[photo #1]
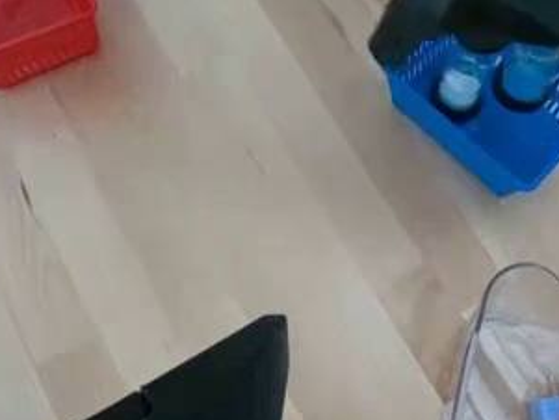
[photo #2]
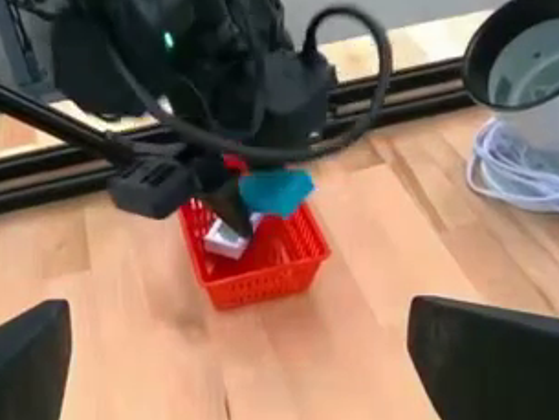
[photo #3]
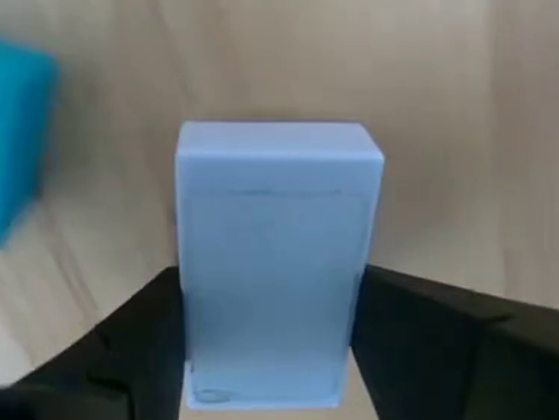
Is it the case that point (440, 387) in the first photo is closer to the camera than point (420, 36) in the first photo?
No.
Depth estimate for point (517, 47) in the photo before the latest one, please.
Approximately 22.6 inches.
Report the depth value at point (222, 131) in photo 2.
The camera is 14.4 inches from point (222, 131) in photo 2.
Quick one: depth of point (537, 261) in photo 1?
Roughly 18.0 inches.
